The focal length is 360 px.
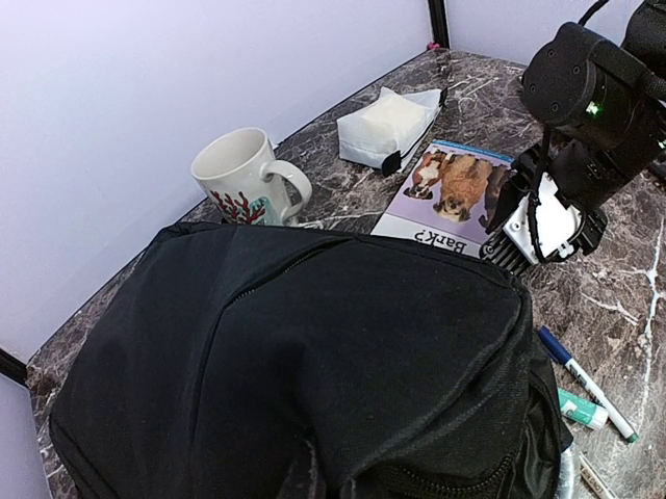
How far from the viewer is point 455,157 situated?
45.4 centimetres

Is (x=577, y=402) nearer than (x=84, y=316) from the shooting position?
Yes

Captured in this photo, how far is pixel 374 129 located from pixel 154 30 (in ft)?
1.16

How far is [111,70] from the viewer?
0.40 metres

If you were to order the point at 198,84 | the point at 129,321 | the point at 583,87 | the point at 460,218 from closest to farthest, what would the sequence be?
1. the point at 583,87
2. the point at 129,321
3. the point at 460,218
4. the point at 198,84

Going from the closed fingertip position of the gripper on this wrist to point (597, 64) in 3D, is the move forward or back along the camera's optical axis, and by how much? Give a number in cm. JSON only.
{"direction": "forward", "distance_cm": 4.7}

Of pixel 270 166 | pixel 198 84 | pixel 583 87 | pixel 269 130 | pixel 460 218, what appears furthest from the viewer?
pixel 269 130

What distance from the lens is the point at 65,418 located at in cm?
24.8

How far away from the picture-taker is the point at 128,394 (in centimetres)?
22.7

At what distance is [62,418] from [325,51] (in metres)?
0.70

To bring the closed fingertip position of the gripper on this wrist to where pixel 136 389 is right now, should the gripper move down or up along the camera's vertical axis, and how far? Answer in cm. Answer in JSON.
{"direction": "down", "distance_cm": 4.9}

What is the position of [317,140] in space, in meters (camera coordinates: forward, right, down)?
(0.592, -0.010, -0.188)

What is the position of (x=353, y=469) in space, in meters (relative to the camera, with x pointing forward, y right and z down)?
(0.069, 0.007, 0.049)

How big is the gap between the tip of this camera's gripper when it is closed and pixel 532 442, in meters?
0.17

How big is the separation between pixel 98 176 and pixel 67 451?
1.264 feet

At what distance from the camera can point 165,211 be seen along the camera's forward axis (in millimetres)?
558

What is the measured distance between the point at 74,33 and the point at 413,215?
51.3 centimetres

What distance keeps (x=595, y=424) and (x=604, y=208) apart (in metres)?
0.27

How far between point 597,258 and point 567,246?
0.415 ft

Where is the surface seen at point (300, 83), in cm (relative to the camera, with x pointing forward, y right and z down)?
(61.8, -4.5, -31.3)

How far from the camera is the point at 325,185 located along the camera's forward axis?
0.51 meters

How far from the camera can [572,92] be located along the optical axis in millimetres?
154

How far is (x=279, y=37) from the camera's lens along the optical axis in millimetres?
544

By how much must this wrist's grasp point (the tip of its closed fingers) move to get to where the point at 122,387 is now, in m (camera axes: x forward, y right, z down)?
(0.142, -0.160, 0.053)

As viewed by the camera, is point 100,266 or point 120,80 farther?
point 100,266

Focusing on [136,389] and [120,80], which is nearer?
[136,389]

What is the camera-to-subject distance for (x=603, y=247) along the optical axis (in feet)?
1.03
